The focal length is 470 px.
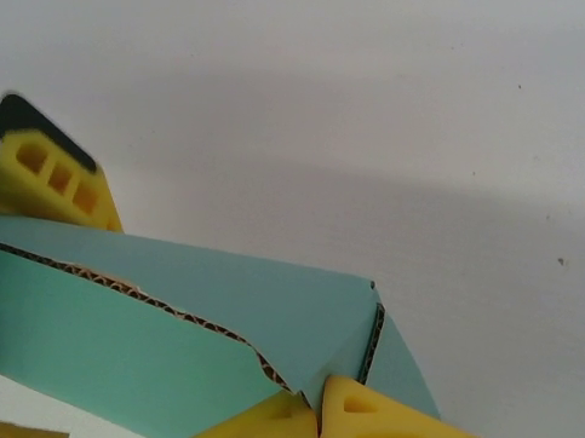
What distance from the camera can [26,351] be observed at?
13.9cm

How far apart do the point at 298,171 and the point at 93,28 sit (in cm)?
28.4

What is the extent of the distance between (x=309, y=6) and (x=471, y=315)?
23.8cm

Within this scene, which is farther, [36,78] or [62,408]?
[36,78]

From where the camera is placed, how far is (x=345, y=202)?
9.50 inches

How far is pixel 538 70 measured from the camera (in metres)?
0.23

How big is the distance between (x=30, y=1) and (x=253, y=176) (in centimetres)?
39.5

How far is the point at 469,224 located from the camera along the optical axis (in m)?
0.21

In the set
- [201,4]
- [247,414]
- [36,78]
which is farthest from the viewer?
[36,78]

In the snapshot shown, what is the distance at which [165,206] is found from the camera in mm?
290

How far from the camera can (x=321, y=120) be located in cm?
27.4

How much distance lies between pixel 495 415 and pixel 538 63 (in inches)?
6.79

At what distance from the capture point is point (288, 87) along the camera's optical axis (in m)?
0.30

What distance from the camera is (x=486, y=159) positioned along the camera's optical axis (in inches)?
8.76

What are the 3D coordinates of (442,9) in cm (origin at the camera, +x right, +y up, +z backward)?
(8.9, 12.4, -27.8)

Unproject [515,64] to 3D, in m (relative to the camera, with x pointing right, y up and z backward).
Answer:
(0.115, 0.080, -0.241)

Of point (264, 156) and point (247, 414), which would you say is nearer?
point (247, 414)
